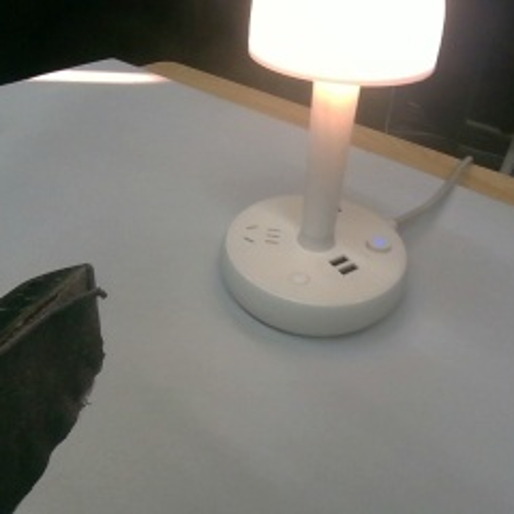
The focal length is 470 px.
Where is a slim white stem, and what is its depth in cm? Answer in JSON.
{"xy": [333, 110], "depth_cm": 23.4}
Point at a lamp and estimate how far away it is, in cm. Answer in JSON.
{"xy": [313, 258], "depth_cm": 28.3}
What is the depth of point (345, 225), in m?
0.31
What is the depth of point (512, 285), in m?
0.32
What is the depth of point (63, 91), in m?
0.54
